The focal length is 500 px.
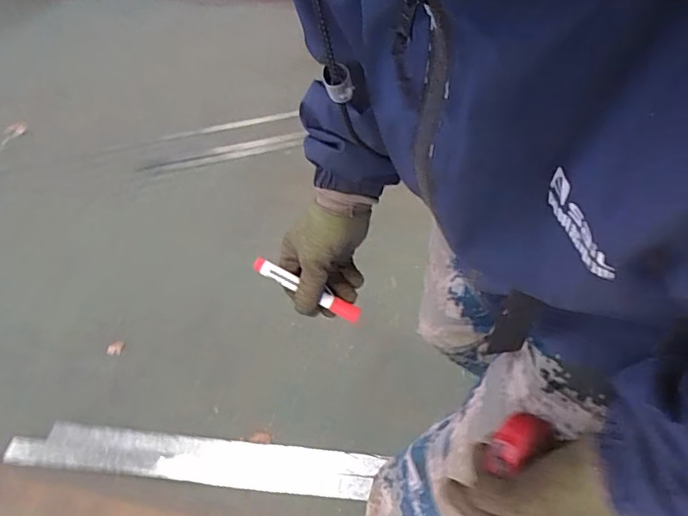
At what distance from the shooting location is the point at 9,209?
171.4cm

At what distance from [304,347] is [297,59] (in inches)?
72.11

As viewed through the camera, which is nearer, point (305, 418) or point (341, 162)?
point (341, 162)

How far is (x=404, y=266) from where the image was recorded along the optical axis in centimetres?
137.4

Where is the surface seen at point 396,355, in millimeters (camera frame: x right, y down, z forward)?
(129, 239, 1234)

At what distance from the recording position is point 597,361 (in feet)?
1.47

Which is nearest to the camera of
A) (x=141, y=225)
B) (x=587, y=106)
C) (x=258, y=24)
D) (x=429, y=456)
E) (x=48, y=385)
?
(x=587, y=106)

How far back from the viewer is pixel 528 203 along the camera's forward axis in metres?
0.28

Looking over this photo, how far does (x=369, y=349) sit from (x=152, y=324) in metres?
0.57

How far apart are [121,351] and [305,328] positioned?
1.498 ft

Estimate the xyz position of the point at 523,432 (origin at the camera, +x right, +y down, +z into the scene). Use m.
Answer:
(0.158, 0.153, 0.440)

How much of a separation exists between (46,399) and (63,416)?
86 mm

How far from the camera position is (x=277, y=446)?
109.2cm

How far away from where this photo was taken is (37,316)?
4.945 feet

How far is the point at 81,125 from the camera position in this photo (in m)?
2.11

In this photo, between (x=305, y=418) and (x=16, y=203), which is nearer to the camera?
(x=305, y=418)

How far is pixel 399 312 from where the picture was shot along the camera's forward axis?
1.31m

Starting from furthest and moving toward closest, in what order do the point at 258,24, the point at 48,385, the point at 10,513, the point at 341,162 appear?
the point at 258,24, the point at 48,385, the point at 10,513, the point at 341,162

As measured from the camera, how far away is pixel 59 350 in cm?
135.3

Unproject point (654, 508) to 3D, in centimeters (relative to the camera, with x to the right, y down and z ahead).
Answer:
(21.4, 17.3, 34.5)

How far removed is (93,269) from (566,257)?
62.94 inches

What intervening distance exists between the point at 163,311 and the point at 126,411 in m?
0.29

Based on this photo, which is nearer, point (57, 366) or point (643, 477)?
point (643, 477)
